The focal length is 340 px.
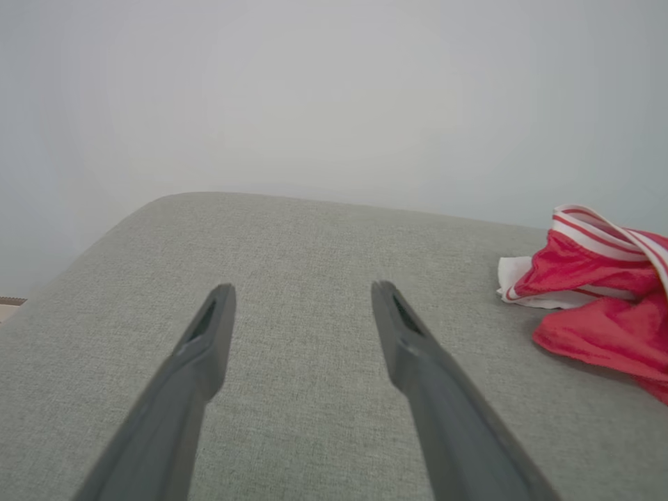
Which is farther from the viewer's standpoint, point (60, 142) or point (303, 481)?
point (60, 142)

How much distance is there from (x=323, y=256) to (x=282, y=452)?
0.18 m

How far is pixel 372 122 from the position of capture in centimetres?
52.8

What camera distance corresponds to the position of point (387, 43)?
0.47 m

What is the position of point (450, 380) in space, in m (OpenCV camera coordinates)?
(0.022, 0.025, 0.068)

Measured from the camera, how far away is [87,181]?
638 millimetres

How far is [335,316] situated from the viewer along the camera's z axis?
0.898ft

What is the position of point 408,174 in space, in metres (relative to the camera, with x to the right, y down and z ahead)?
(0.121, -0.125, 0.570)

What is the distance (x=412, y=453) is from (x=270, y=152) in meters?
0.49

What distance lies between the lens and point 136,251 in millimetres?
344

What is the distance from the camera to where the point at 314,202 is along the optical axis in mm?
454

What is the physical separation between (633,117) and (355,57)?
40.3cm

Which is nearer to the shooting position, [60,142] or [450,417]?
[450,417]

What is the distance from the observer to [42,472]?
176mm

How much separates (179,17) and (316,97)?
22.7 cm

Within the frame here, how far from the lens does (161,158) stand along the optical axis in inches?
23.33

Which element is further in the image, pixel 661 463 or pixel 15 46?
pixel 15 46

